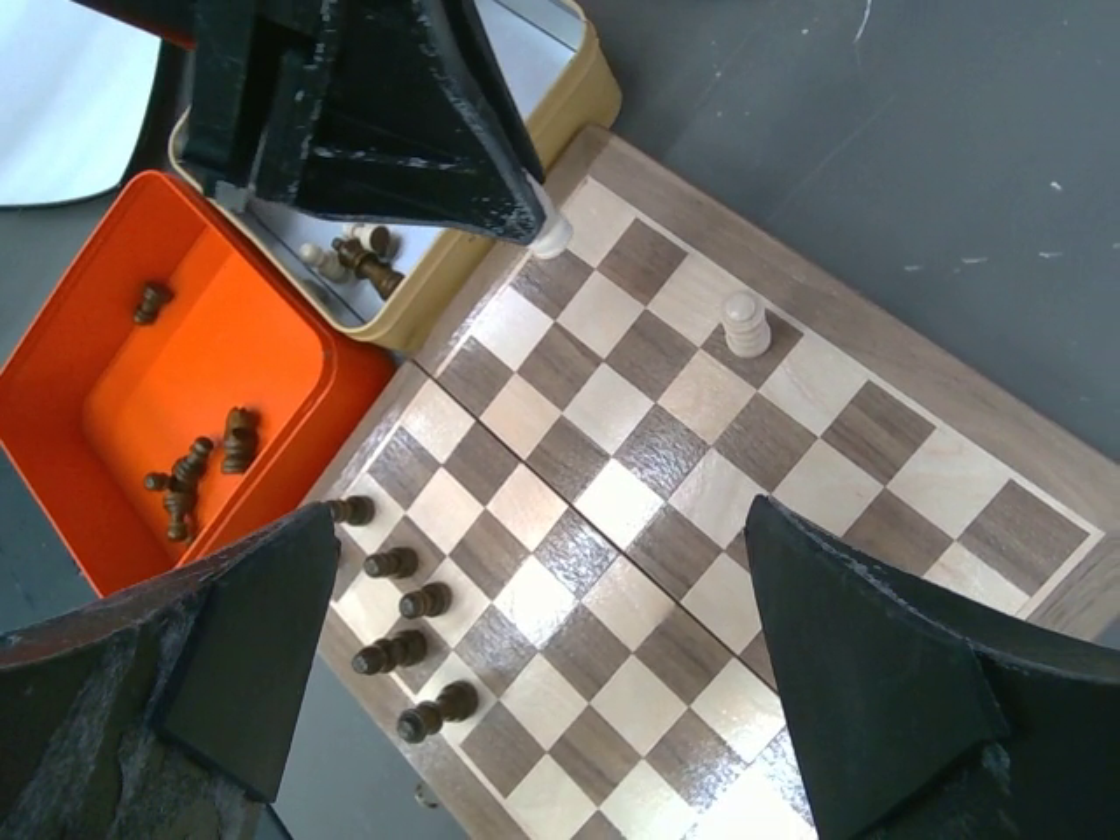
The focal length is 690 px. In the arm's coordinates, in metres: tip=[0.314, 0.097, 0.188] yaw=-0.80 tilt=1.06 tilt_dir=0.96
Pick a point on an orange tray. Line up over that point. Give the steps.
Orange tray: pixel (107, 398)
Going straight down, the gripper lands at: (659, 525)
Offset right in the picture: about -0.363 m
Offset up in the picture: about 0.080 m
Picture right, in the arm's axes = (cos(yaw), sin(yaw)) = (cos(-0.80), sin(-0.80)) = (0.697, -0.717)
Picture up, in the arm's axes = (-sin(yaw), cos(yaw)) = (0.717, 0.697)
Move = offset right * picture right + offset up * picture up = -0.363 * (0.697, -0.717) + 0.080 * (0.717, 0.697) = (-0.196, 0.316) m
New position = tip + move = (0.314, 0.097) + (-0.196, 0.316) = (0.118, 0.413) m
Length of the move = sqrt((-0.196)^2 + 0.316^2) = 0.372 m
Lined up before moving (within 0.02 m)? 0.372 >= 0.02, so no
